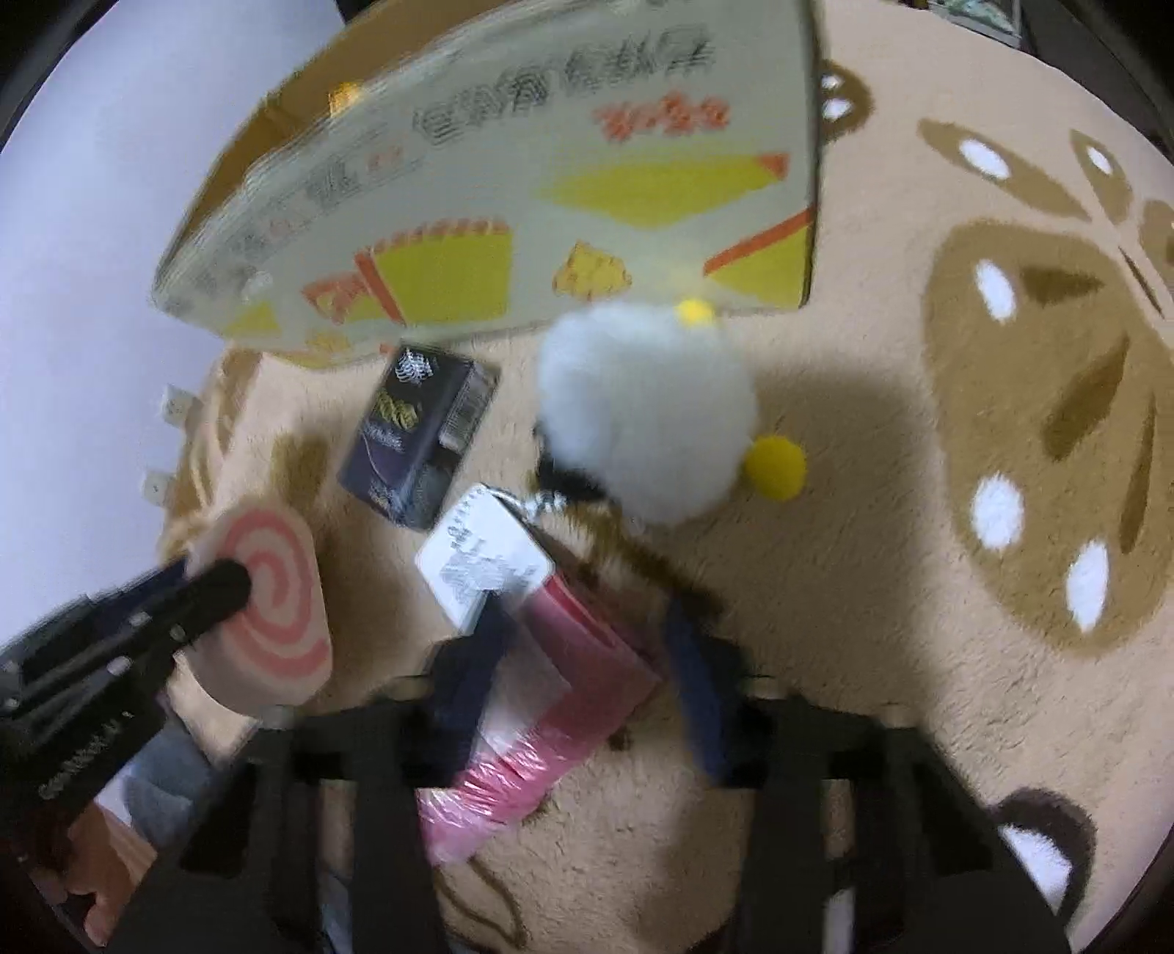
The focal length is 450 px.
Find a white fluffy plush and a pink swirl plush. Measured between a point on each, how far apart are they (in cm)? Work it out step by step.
White fluffy plush: at (646, 402), depth ≈ 9.5 cm
Pink swirl plush: at (266, 657), depth ≈ 12.6 cm
Difference across the image ≈ 15.2 cm
Depth difference = 12.6 - 9.5 = 3.1 cm
Total distance = √(difference across the image² + depth difference²) = √(15.2² + 3.1²) = 15.5 cm
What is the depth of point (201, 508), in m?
0.27
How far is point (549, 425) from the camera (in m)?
0.10
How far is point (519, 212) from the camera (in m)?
0.09
